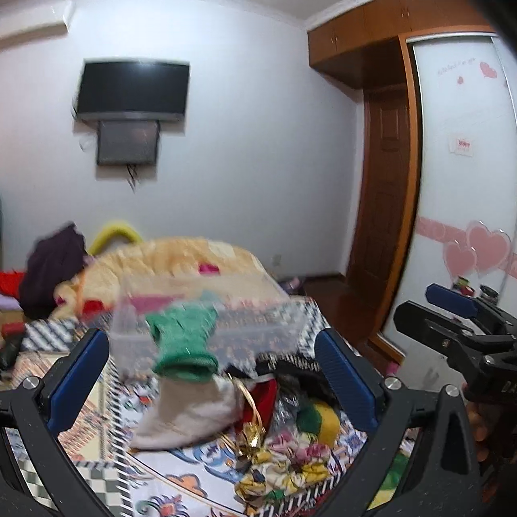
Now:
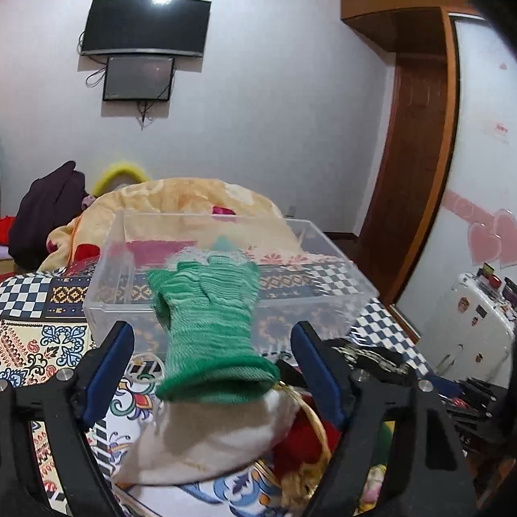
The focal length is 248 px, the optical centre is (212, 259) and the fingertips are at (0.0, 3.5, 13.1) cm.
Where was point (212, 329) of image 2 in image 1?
[182, 341]
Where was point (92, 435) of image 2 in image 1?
[111, 422]
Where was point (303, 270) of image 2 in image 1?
[267, 311]
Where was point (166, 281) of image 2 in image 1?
[157, 318]
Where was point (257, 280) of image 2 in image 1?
[215, 316]
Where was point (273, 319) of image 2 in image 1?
[238, 347]
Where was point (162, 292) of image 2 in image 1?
[156, 324]
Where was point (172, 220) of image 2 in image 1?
[164, 278]
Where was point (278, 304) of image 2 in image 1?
[242, 336]
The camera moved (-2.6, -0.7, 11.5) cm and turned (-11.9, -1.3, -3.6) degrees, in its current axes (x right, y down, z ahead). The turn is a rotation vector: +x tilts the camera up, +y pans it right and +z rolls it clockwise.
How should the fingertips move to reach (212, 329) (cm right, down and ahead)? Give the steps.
Match in image 1: (182, 341)
Lens distortion: too large to triangulate
Depth by eye ≈ 11.8 cm
Right of the camera = (x - centre x) × depth / focal length = (212 - 212) × 11.8 / 248 = 0.0 cm
Down from the camera = (y - centre y) × depth / focal length = (329 - 259) × 11.8 / 248 = 3.3 cm
Offset = (right, down, depth) - fingertips = (0.0, 3.3, 11.8) - (0.0, 3.5, 13.1) = (0.0, -0.2, -1.3) cm
Between the fingers? yes
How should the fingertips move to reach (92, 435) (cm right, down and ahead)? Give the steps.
Match in image 1: (111, 422)
Lens distortion: noticeable, but triangulation still works here
With the camera's turn undone = (111, 422) rotated by (11.9, 1.3, 3.6) degrees = (120, 350)
Disparity in y = 350 - 435 = -85 px
Pixels from centre = 350 - 259 = 91 px
Depth = (focal length × move down - pixels from centre × move ahead) / disparity = (248 × (-0.7) - 91 × 11.5) / (-85) = (-173.6 - 1046.5) / (-85) = -1220.1 / (-85) = 14.4 cm
Right of the camera ≈ -9.7 cm
Down from the camera ≈ 14.2 cm
Offset = (right, down, depth) - fingertips = (-9.7, 14.2, 14.4) - (0.0, 3.5, 13.1) = (-9.7, 10.7, 1.3) cm
Between the fingers? no
